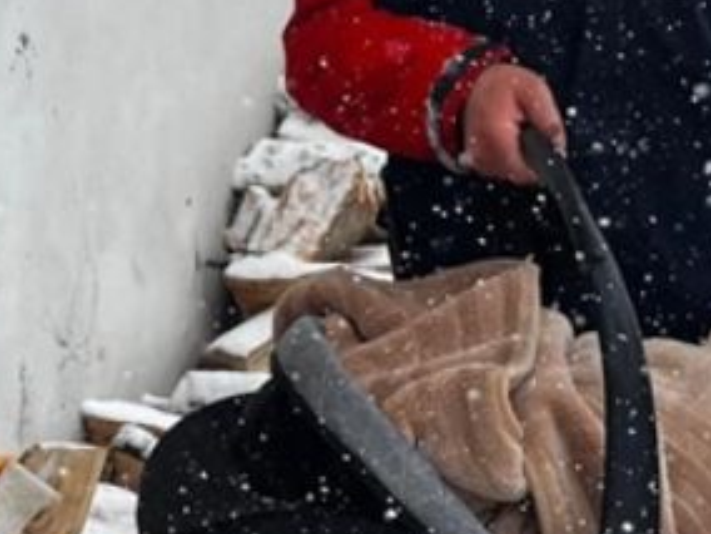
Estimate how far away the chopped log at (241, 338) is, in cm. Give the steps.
Edge pixels: (200, 355), (269, 355)
Physical span ≈ 18.6 cm
Apparent span = 269 - 200 = 69 px
Focal length ≈ 2200 px
Distance from the camera = focal length * physical span / apparent span = 2200 * 18.6 / 69 = 593.0 cm
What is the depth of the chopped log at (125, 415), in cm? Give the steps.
Edge pixels: (79, 420), (179, 420)
Physical span ≈ 24.0 cm
Apparent span = 179 - 79 = 100 px
Distance from the camera = focal length * physical span / apparent span = 2200 * 24.0 / 100 = 528.0 cm
